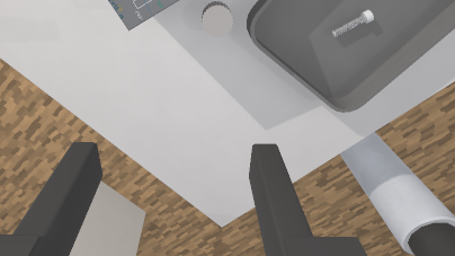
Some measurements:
The planar move that aligns the end effector with the cap at (216, 19) is 2.8 cm right and 2.1 cm up.
The bolt at (363, 18) lies roughly 27.4 cm from the fingertips.
Along the gripper's pointing direction, the cap at (216, 19) lies ahead of the fingertips by 19.3 cm.
